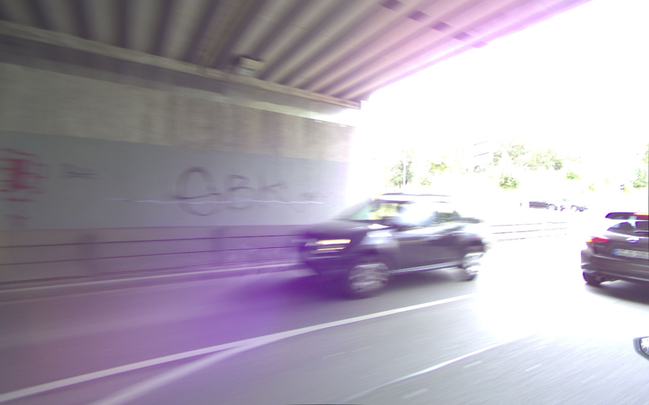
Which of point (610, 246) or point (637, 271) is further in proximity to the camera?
point (610, 246)

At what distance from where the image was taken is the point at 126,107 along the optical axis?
25.8 feet

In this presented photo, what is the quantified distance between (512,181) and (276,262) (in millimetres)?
55530

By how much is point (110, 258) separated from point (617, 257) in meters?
8.57

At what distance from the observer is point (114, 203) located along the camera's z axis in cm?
774

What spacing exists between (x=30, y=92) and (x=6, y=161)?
1481mm

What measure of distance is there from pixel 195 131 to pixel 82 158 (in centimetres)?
253

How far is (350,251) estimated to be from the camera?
5619mm

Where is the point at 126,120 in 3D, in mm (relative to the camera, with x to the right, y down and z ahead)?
(-4724, -1915, 7827)

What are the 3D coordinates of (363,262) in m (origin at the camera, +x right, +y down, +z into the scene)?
(0.58, 0.87, 5.28)

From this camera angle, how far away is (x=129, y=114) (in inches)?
310

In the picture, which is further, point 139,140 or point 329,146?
point 329,146

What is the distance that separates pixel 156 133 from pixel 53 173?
222 cm

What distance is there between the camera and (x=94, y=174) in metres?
7.52

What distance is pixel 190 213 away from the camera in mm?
8636

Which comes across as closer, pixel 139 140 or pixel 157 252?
pixel 157 252

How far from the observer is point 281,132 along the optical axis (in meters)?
9.92

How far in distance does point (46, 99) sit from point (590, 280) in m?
11.6

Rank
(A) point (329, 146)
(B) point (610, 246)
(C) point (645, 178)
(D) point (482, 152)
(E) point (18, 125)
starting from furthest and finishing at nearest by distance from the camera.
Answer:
(C) point (645, 178) > (D) point (482, 152) > (A) point (329, 146) > (E) point (18, 125) > (B) point (610, 246)

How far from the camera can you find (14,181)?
6831 mm

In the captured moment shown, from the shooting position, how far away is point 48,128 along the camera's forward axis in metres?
7.09

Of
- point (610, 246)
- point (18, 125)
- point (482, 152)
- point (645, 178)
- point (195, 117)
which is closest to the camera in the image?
point (610, 246)

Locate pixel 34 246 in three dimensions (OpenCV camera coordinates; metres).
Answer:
(-4.53, 0.62, 5.16)
